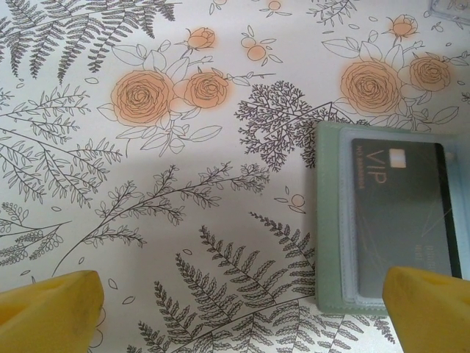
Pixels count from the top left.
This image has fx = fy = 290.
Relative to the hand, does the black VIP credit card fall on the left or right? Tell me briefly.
Right, no doubt.
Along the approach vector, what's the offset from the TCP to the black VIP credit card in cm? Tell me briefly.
Roughly 6.3 cm ahead of the tips.
